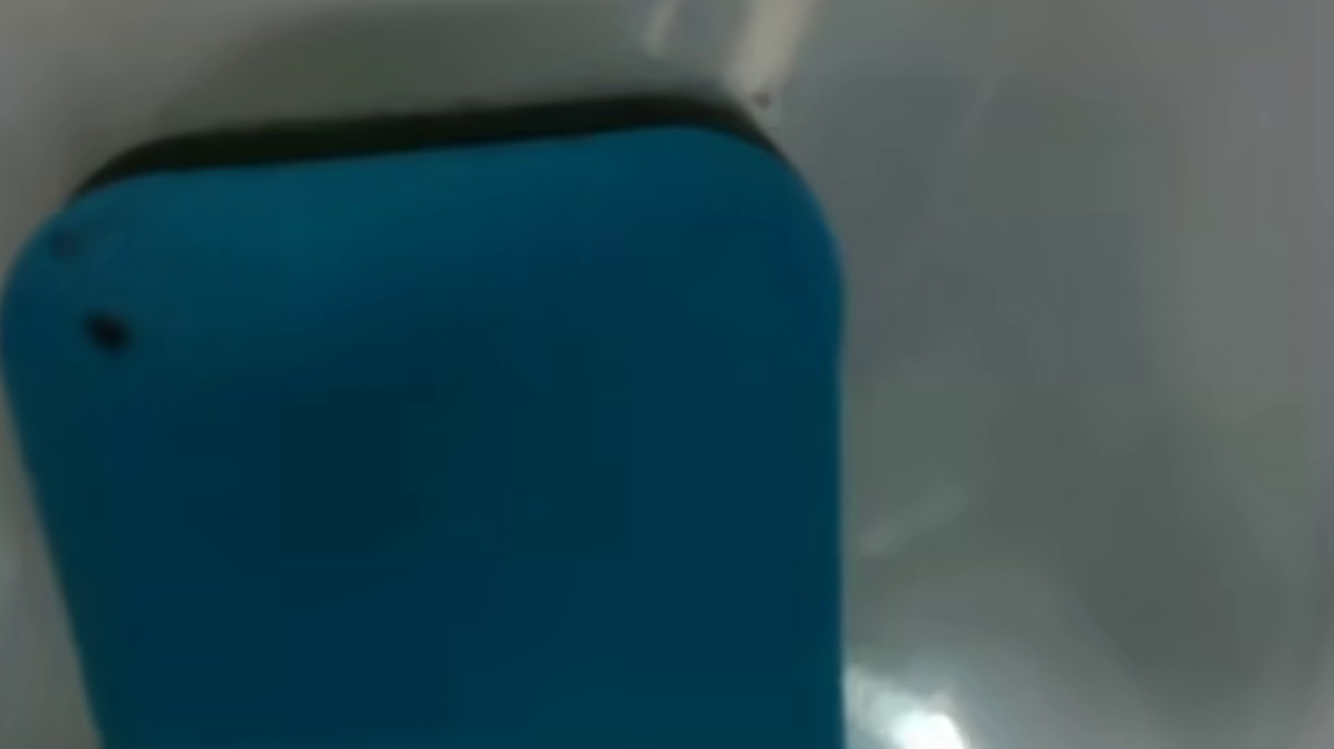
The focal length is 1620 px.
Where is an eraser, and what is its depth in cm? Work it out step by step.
Position in the image: (437, 650)
Edges: (76, 637), (839, 630)
Size in pixels = sqrt((839 - 76)^2 + (637 - 630)^2) = 763 px
True size: about 5.1 cm
Distance from the camera = focal length * true size / size in pixels = 1620 * 5.1 / 763 = 10.8 cm
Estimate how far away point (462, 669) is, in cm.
11.0
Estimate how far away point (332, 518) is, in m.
0.10
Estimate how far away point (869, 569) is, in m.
0.12
